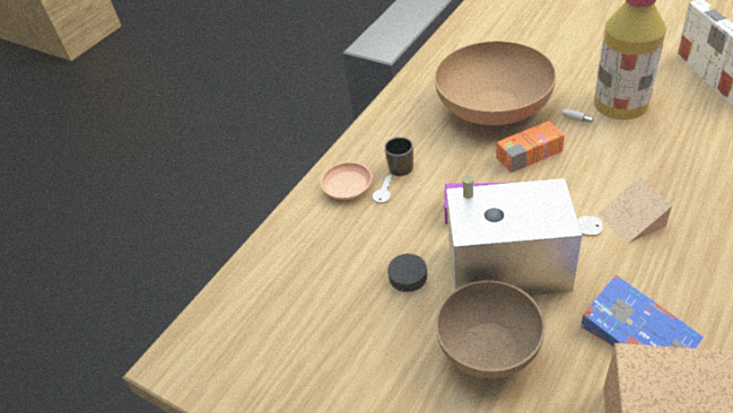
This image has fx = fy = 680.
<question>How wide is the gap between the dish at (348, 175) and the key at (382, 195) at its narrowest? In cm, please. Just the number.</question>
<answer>0.8</answer>
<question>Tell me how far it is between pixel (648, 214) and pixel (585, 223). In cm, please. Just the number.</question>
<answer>5.8</answer>
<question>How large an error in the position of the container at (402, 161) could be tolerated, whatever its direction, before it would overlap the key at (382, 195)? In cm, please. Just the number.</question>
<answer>0.3</answer>
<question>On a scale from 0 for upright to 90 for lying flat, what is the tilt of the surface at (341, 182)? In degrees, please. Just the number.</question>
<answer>90</answer>
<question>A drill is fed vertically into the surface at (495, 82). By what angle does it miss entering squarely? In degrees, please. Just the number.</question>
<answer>27</answer>
